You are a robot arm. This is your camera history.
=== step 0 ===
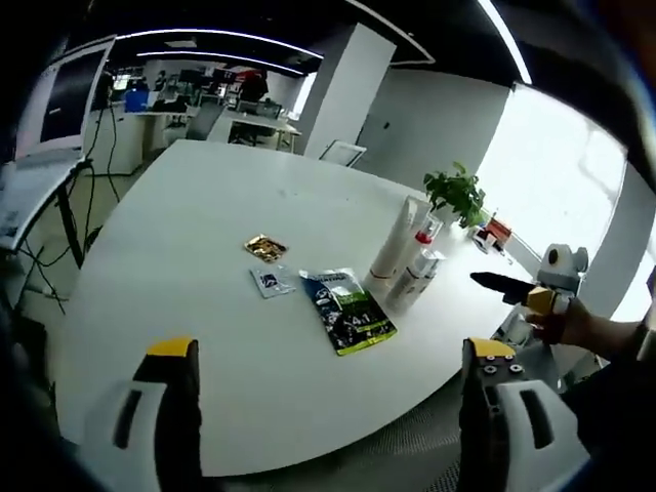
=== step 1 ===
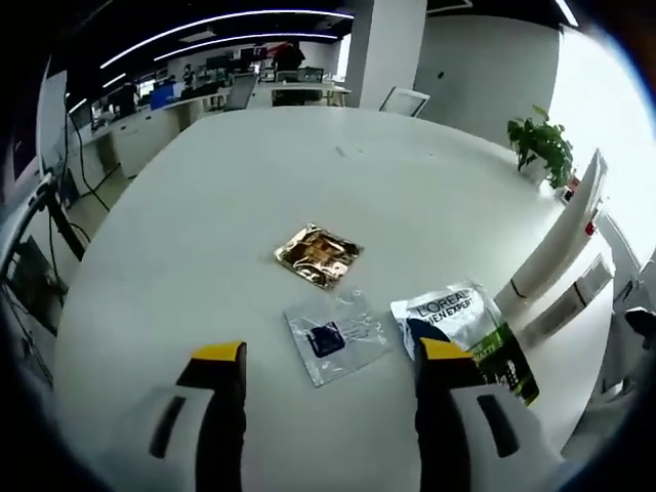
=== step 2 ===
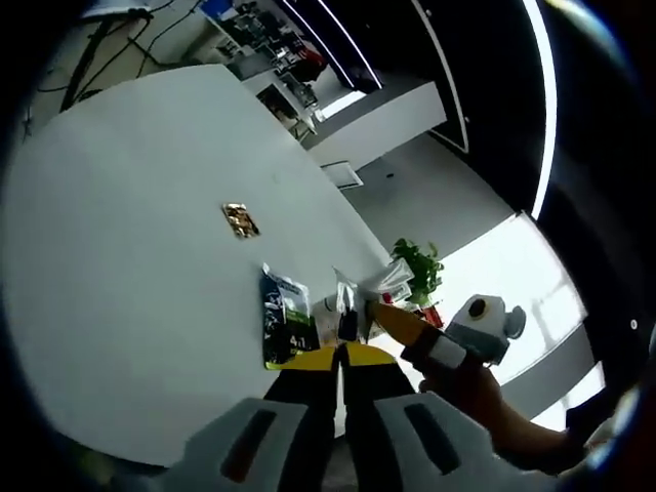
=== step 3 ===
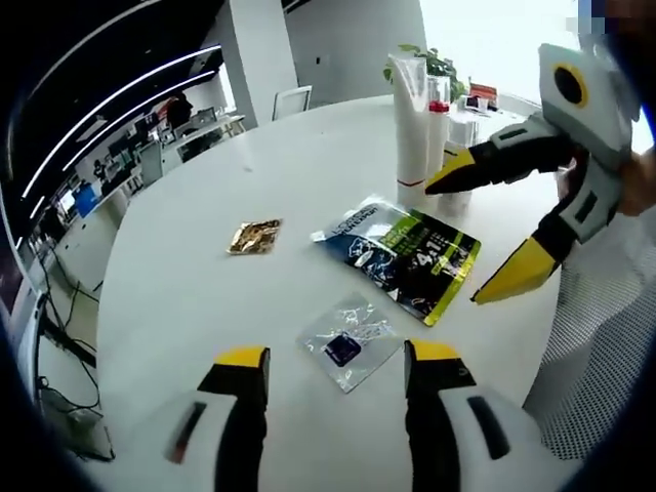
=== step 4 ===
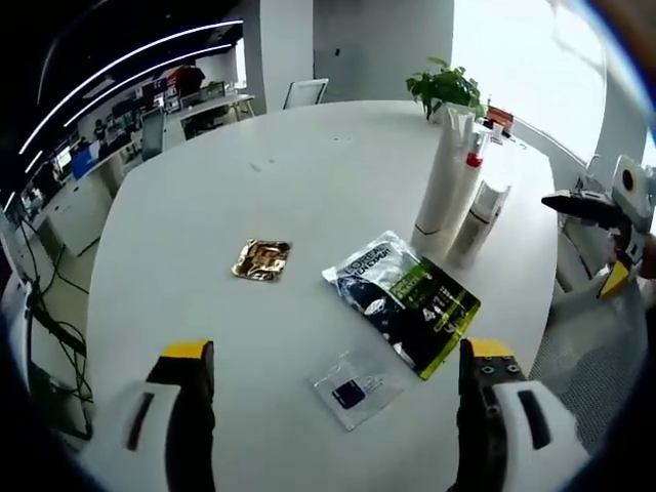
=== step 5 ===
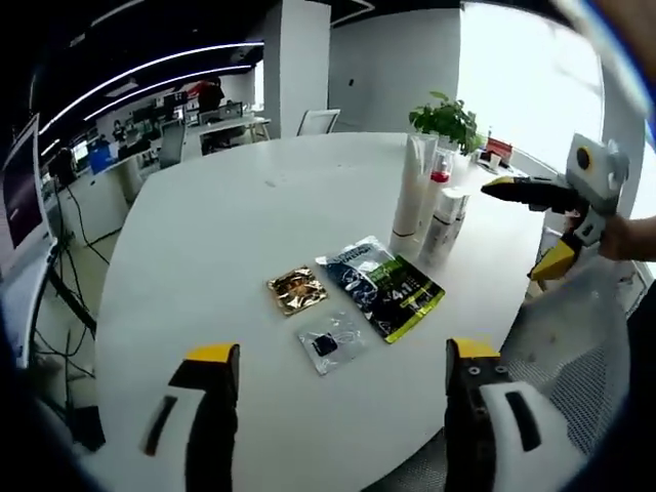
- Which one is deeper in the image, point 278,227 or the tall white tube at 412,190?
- Point 278,227.
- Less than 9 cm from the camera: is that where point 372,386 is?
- No.
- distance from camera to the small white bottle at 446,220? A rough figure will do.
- 27 cm.
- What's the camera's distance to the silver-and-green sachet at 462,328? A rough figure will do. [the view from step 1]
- 15 cm.
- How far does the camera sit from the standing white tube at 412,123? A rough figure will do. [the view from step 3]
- 19 cm.
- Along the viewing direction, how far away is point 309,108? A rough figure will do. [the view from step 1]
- 74 cm.
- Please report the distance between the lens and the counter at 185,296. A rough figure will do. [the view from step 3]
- 22 cm.
